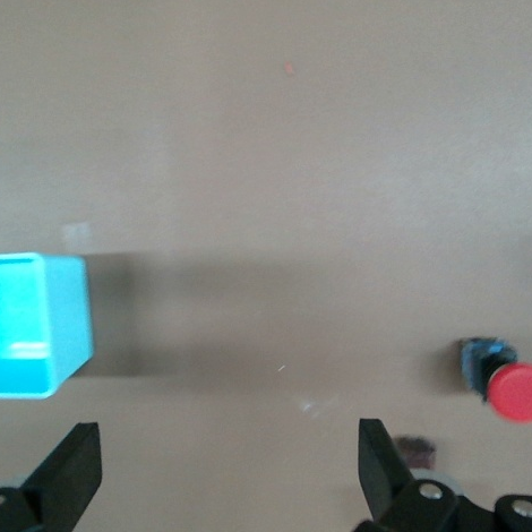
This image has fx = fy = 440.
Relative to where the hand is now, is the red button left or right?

right

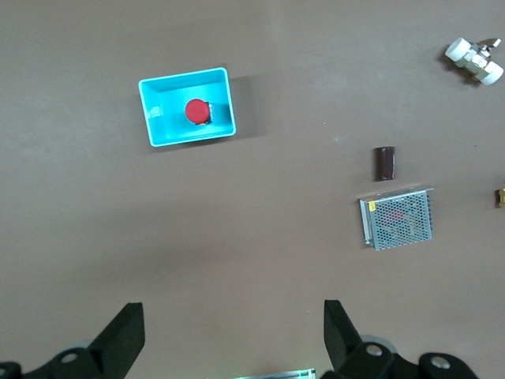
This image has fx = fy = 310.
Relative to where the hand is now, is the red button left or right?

left

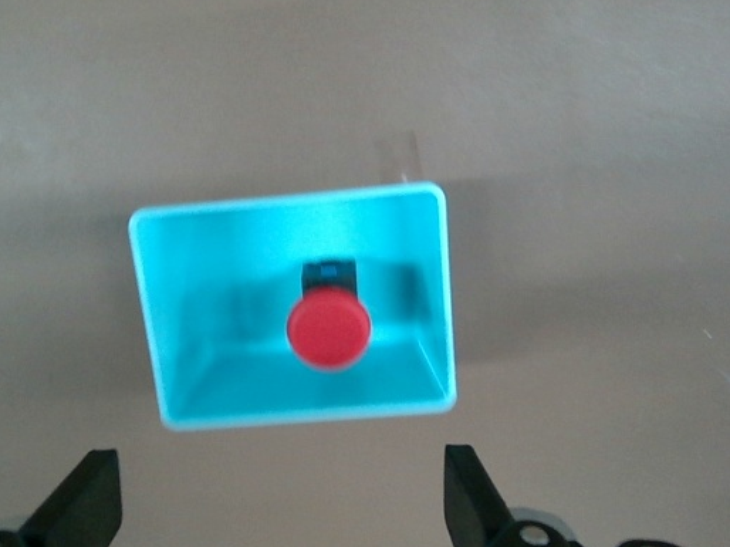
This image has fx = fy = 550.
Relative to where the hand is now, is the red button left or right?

right

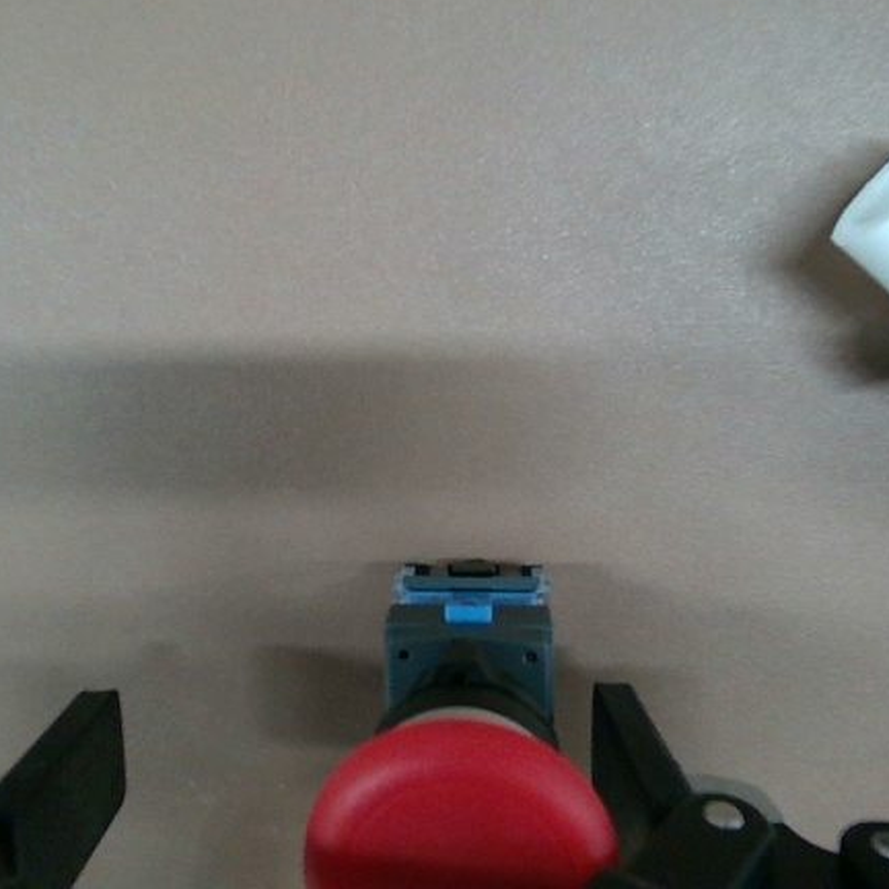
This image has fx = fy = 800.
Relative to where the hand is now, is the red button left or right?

right

